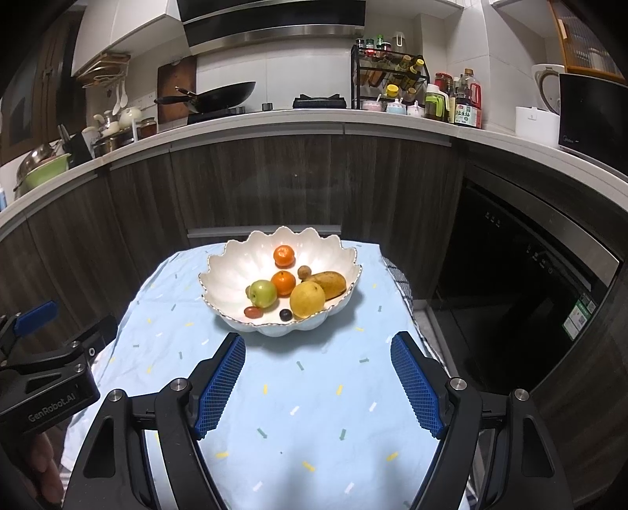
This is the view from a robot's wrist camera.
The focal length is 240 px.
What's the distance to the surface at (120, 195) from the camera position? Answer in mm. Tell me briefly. The distance between the lens and the surface at (120, 195) is 725mm.
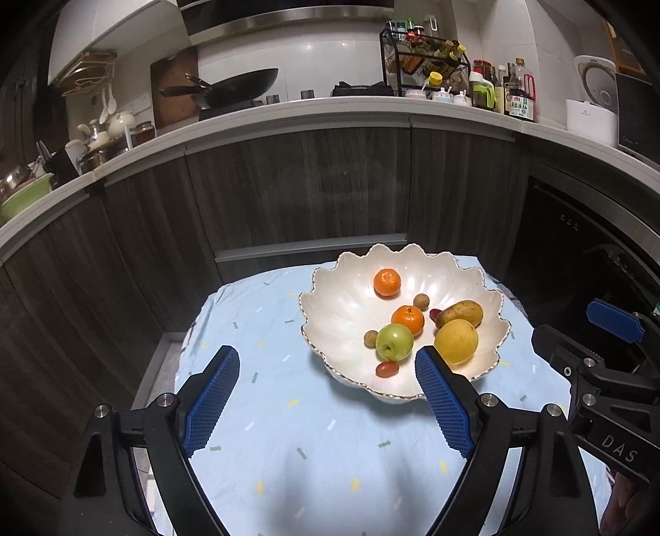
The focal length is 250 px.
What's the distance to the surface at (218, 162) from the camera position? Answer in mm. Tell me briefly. The distance between the lens and the surface at (218, 162) is 560mm.
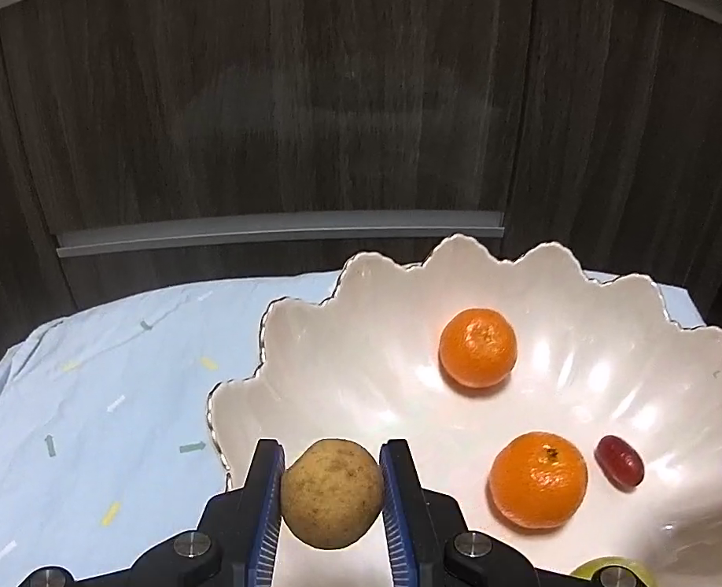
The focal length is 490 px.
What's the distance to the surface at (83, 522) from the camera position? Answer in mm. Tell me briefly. The distance between the lens and the surface at (83, 522) is 195mm.
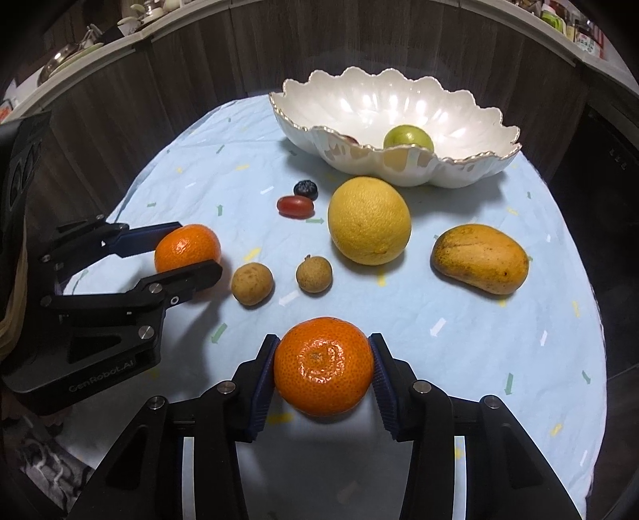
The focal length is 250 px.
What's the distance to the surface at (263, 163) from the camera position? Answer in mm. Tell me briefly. The distance between the lens and the surface at (263, 163) is 242mm.
